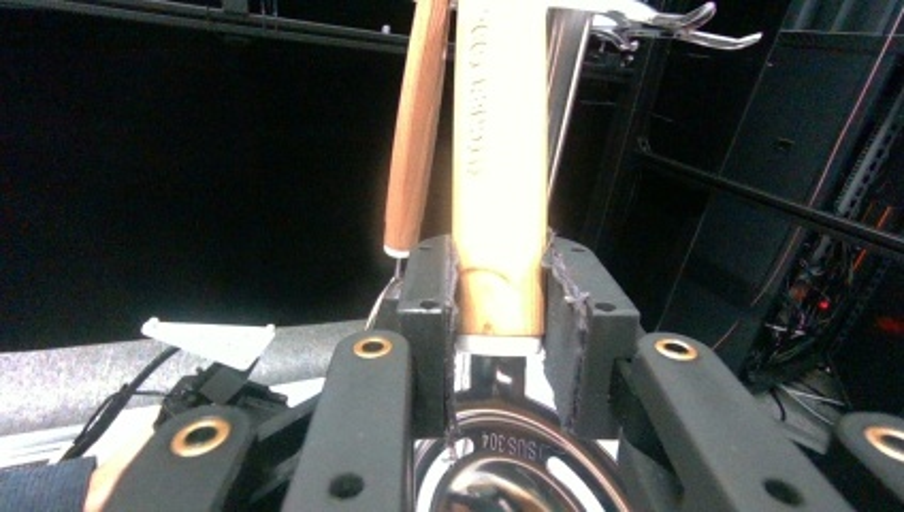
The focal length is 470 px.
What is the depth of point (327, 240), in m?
1.295
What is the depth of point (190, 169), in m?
1.074
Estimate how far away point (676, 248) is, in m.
1.378
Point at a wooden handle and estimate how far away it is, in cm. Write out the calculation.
Pixel: (414, 129)
Opposite edges: (395, 125), (435, 131)
Apparent span = √((435 − 395)² + (131 − 125)²) = 40 px
Real span ≈ 1.8 cm
Distance from the camera = focal length × real span ÷ apparent span = 470 × 1.8 ÷ 40 = 21.1 cm
